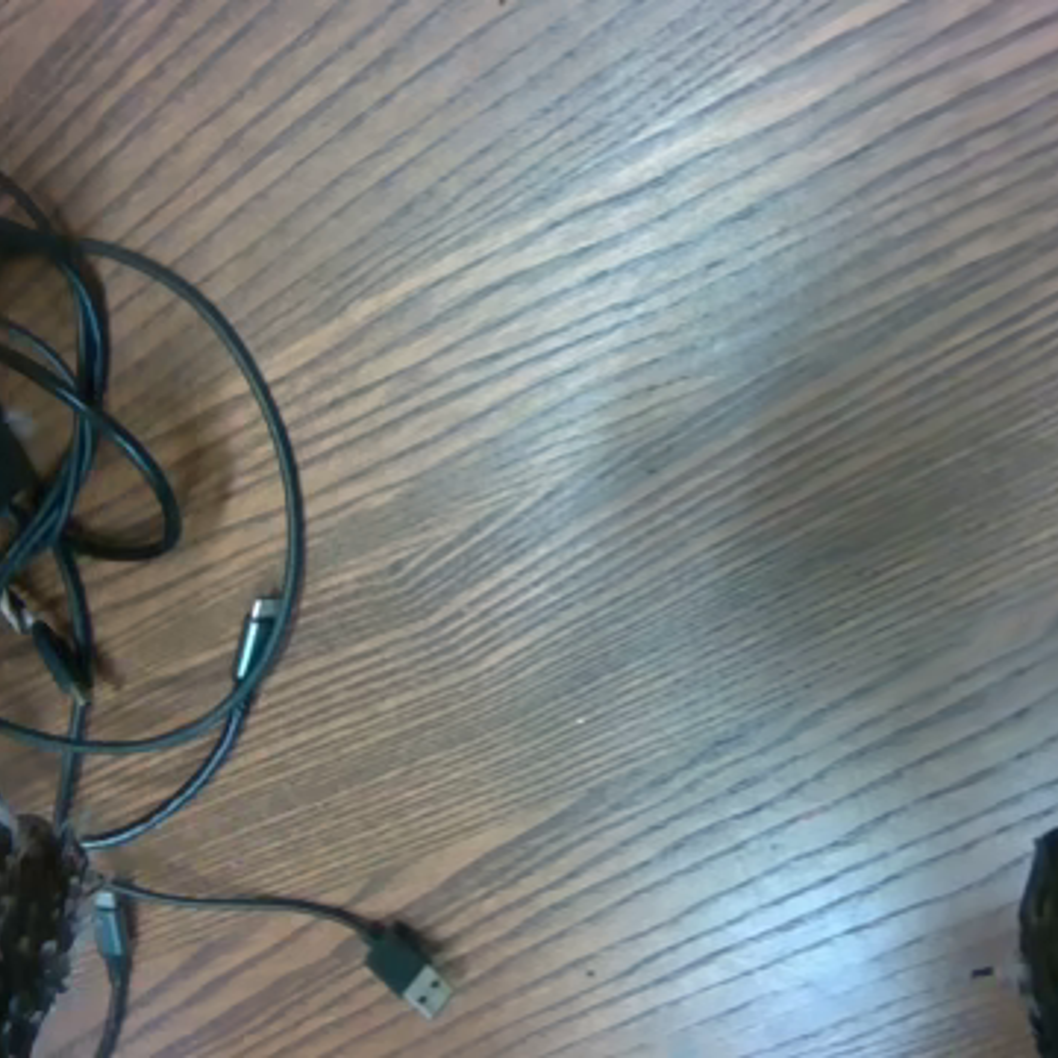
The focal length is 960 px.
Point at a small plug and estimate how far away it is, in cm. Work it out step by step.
Pixel: (401, 965)
Edge pixels: (376, 935), (446, 1006)
Size in the image = √((446 - 376)² + (1006 - 935)²) = 100 px
Real size ≈ 3.4 cm
Distance from the camera = focal length × real size / size in the image = 960 × 3.4 / 100 = 32.6 cm
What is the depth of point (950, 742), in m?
0.274
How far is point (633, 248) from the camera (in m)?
0.262
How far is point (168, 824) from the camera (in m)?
0.332
